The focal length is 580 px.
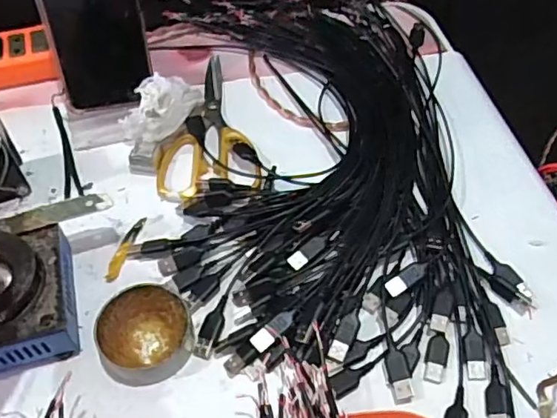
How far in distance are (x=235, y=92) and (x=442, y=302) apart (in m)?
0.29

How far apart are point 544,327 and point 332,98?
0.28 meters

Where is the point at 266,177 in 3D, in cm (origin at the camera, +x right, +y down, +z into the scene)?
(-1.0, -2.7, 50.0)

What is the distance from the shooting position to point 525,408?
1.275 ft

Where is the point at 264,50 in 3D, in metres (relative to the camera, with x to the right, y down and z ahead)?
(-0.014, -0.164, 0.604)

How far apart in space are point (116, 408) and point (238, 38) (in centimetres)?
38.4

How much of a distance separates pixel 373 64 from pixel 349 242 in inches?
8.47

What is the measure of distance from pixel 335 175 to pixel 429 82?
0.17 meters

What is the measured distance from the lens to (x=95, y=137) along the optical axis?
0.54m

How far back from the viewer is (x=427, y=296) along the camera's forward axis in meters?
0.44

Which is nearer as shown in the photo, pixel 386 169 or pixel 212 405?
pixel 212 405

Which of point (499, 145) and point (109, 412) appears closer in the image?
point (109, 412)

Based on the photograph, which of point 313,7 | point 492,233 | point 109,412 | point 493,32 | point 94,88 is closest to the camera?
point 109,412

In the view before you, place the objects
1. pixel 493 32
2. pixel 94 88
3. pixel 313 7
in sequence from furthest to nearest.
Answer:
1. pixel 493 32
2. pixel 313 7
3. pixel 94 88

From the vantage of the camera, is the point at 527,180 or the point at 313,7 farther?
the point at 313,7

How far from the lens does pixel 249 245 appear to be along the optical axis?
0.46m

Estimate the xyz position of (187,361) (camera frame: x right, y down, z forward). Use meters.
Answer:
(-0.064, 0.107, 0.414)

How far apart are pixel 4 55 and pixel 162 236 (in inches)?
9.98

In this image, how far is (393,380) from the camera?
1.298 feet

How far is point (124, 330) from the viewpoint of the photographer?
1.384 feet

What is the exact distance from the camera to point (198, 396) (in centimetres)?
40.4

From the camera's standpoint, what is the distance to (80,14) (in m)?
0.51

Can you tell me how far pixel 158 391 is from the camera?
1.336 ft
